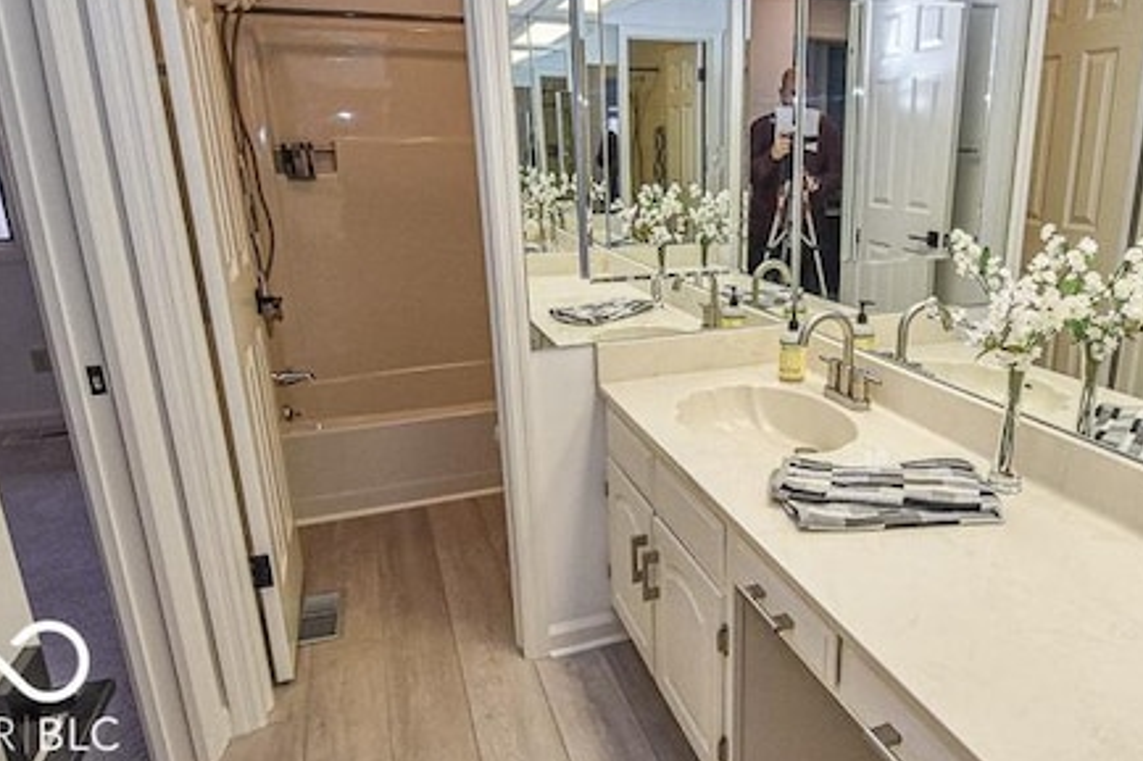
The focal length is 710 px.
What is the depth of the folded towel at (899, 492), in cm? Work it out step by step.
Edge pixels: (768, 492), (998, 492)
True size ≈ 38.4 cm
Size in pixels = 998 - 768 = 230 px
Depth = focal length · true size / size in pixels = 710 · 38.4 / 230 = 118.5 cm
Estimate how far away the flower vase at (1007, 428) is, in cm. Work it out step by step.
Edge pixels: (1011, 362), (1004, 494)
True size ≈ 24.2 cm
Size in pixels = √((1011 - 1004)² + (494 - 362)²) = 132 px
Depth = focal length · true size / size in pixels = 710 · 24.2 / 132 = 130.2 cm
